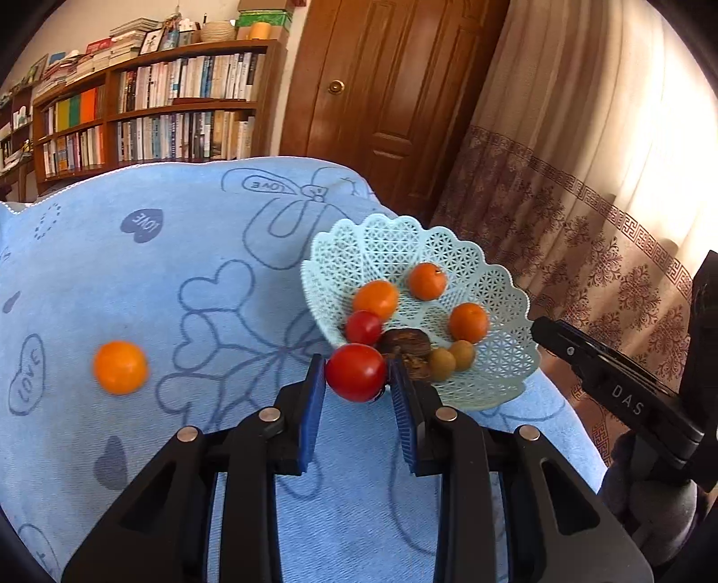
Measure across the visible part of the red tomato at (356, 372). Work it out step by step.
True size ≈ 2.7 cm
Opposite edges: (356, 343), (356, 402)
Size in pixels = 402 - 343 = 59 px
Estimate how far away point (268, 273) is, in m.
0.252
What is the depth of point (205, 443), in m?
0.065
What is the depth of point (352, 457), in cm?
15.3
